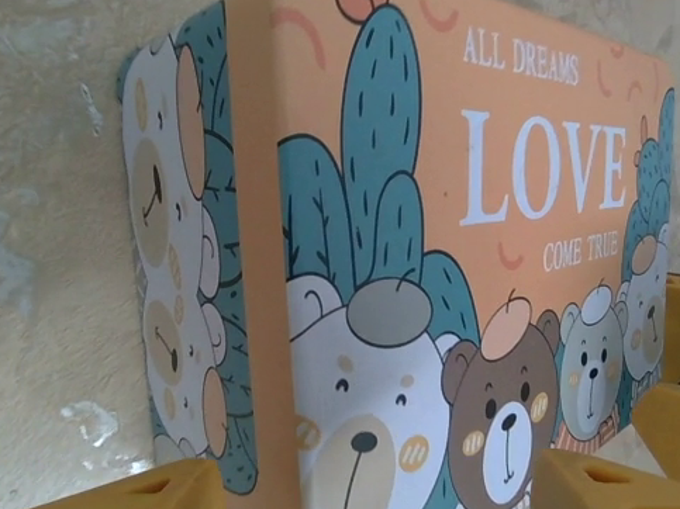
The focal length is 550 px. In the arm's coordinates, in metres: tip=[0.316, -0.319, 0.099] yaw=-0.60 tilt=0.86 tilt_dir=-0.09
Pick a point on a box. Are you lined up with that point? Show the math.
Box: pixel (431, 259)
Where the gripper would land if lowered straight down: (341, 462)
Offset right in the picture ≈ 0.023 m
Offset up in the picture ≈ 0.037 m
Picture right, in the arm's axes = (cos(yaw), sin(yaw)) = (cos(-0.60), sin(-0.60)) = (0.825, -0.565)
Picture up, in the arm's axes = (-sin(yaw), cos(yaw)) = (0.565, 0.825)
Move = offset right × picture right + offset up × picture up = 0.023 × (0.825, -0.565) + 0.037 × (0.565, 0.825) = (0.040, 0.018) m
Goal = tip + move = (0.316, -0.319) + (0.040, 0.018) = (0.356, -0.301) m
Length of the move = √(0.040² + 0.018²) = 0.044 m
Lined up (within 0.02 m)? 0.044 ≥ 0.02, so no
